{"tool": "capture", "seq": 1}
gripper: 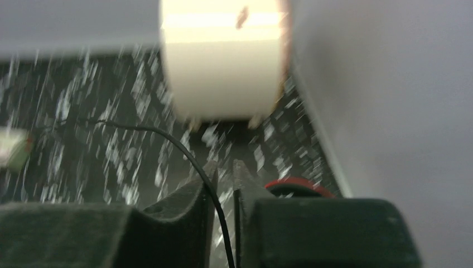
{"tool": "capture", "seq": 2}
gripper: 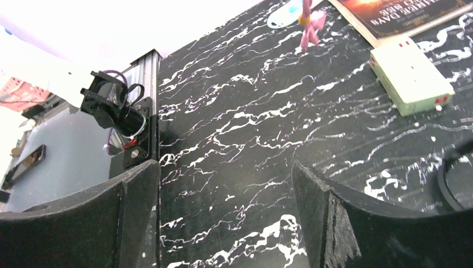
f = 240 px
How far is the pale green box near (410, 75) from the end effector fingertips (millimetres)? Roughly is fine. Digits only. 310
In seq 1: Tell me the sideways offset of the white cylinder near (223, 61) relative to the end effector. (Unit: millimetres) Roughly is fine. 8 left
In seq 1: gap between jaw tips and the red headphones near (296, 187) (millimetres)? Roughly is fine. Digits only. 312
